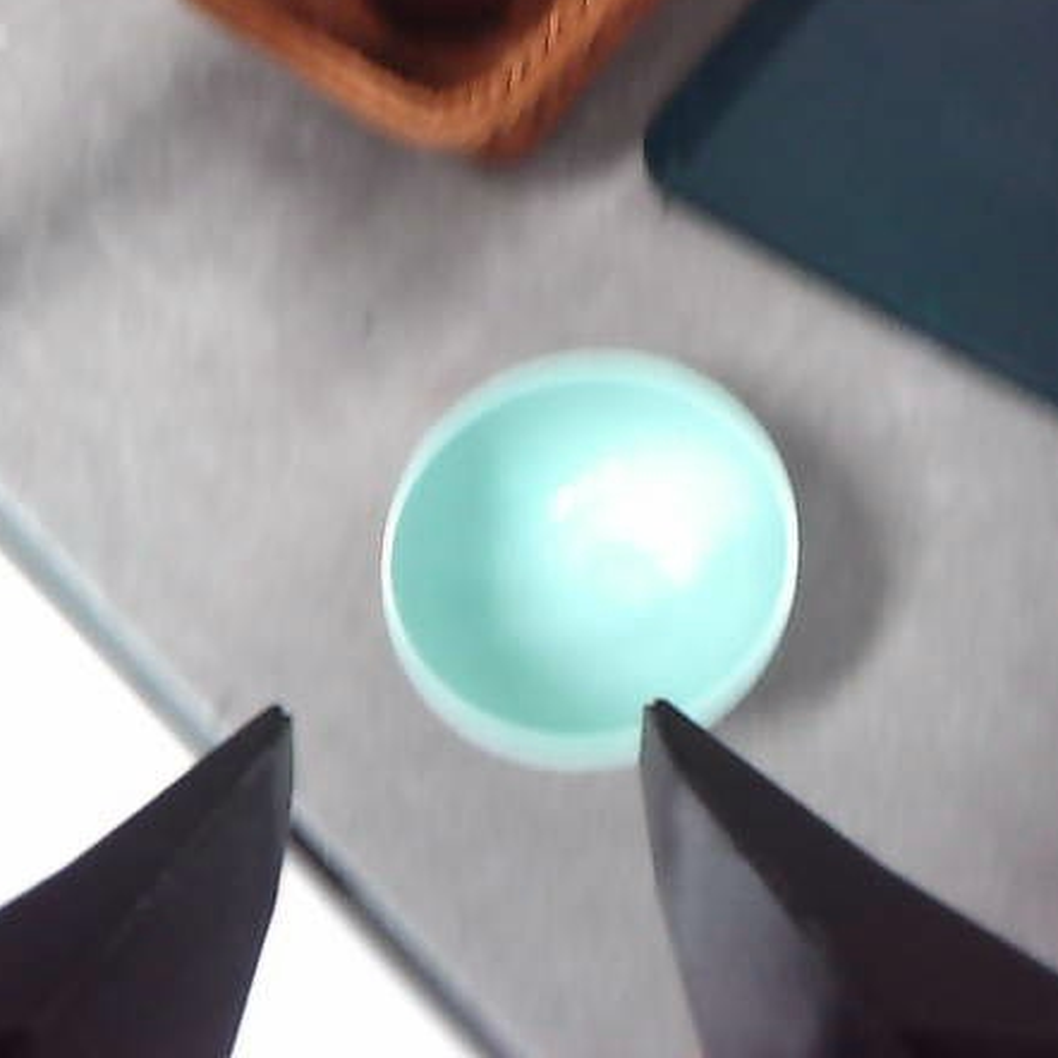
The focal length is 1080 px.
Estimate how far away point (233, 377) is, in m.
0.437
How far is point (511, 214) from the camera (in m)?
0.423
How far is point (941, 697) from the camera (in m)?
0.314
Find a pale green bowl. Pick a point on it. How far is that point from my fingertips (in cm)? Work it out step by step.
Where the fingertips would meet: at (470, 739), depth ~ 12.3 cm
Pale green bowl: at (594, 525), depth ~ 36.3 cm
Ahead = object depth - fingertip depth = 36.3 - 12.3 = 24.0 cm
Right of the fingertips ~ 4.4 cm
Down from the fingertips ~ -1.4 cm
Total distance = sqrt(ahead**2 + right**2 + down**2) = sqrt(24.0**2 + 4.4**2 + (-1.4)**2) = 24.4 cm
